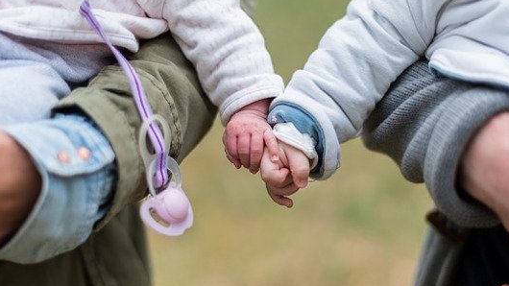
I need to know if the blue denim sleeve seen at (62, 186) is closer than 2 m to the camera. yep
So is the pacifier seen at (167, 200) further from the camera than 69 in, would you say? nope
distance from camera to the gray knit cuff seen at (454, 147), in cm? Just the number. 97.1
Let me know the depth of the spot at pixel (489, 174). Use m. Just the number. 0.959
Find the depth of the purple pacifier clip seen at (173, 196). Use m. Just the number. 1.014
